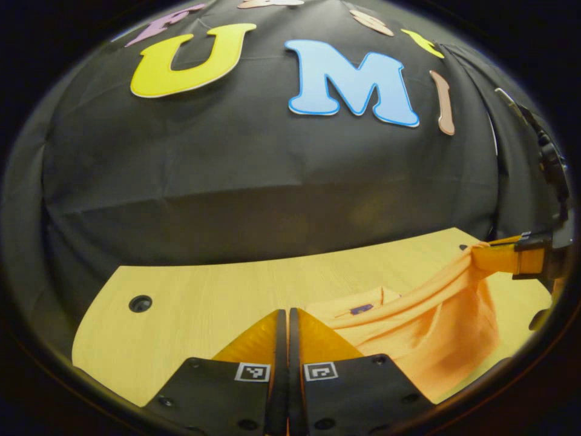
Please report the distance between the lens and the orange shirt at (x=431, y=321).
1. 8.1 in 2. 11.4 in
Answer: 1. 8.1 in
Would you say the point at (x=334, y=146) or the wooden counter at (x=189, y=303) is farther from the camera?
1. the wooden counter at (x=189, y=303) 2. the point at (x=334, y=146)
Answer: 2. the point at (x=334, y=146)
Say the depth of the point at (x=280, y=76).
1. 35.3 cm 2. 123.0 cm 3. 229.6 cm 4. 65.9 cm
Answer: 1. 35.3 cm
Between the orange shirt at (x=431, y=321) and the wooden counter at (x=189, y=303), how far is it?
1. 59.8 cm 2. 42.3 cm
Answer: 2. 42.3 cm
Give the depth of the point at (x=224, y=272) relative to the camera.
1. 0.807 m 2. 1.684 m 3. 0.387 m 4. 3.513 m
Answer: 3. 0.387 m
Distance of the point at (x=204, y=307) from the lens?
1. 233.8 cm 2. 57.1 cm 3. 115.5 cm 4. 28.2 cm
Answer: 4. 28.2 cm
